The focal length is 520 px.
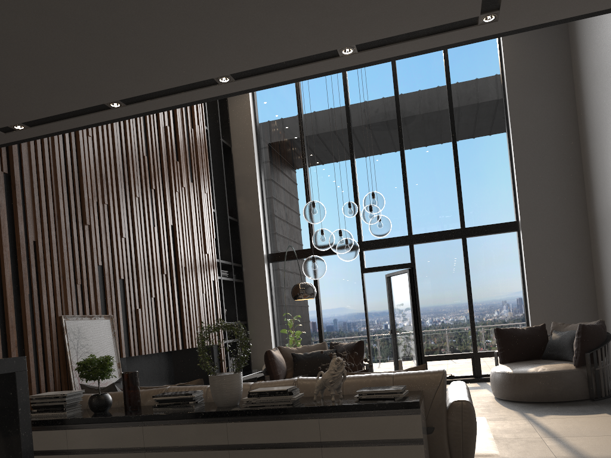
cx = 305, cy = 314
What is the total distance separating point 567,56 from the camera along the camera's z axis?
800 centimetres

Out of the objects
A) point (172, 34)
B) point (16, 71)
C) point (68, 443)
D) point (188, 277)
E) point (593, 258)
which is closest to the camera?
point (172, 34)

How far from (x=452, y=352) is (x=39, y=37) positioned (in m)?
7.54

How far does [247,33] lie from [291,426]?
2.11m

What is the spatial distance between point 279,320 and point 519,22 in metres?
7.16

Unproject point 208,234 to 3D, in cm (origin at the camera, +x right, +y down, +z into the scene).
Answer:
(-144, -118, 778)

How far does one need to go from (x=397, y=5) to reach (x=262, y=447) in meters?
2.45

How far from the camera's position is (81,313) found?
4925mm

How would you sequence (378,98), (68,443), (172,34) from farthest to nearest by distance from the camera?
(378,98)
(68,443)
(172,34)

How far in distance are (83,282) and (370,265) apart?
17.3 feet

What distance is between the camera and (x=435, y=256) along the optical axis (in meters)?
8.80

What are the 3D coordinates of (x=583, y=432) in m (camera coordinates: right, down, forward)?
(2.45, 1.05, 4.60)

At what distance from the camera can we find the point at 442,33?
2.78 meters

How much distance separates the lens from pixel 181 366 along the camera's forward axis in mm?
7396

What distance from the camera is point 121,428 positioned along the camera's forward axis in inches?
131

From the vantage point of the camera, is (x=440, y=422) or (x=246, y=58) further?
(x=440, y=422)

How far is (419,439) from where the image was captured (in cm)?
285

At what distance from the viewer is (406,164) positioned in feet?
29.3

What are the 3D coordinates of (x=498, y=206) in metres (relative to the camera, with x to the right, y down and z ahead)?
(3.15, -1.76, 8.53)

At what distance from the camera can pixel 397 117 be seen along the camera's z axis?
8850mm

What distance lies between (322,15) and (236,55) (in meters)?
0.54

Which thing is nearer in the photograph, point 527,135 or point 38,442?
point 38,442
